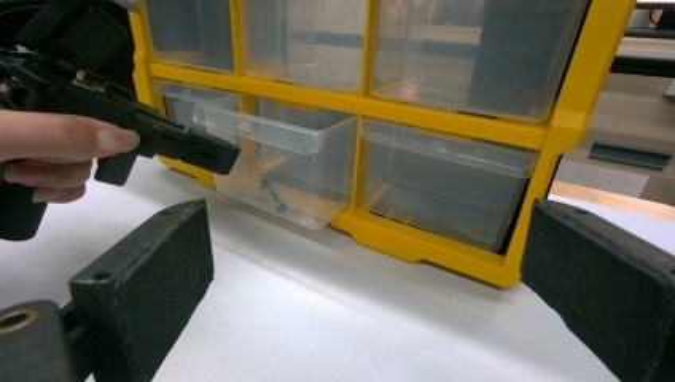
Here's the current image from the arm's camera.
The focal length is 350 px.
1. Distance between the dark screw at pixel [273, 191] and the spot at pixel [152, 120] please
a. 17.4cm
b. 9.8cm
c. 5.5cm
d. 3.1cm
b
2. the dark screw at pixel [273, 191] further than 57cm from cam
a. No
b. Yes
a
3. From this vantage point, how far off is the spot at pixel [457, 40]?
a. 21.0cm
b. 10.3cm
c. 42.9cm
a
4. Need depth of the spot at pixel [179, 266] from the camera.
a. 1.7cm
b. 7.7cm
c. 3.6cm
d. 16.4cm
b
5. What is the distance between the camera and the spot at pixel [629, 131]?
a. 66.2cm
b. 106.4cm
b
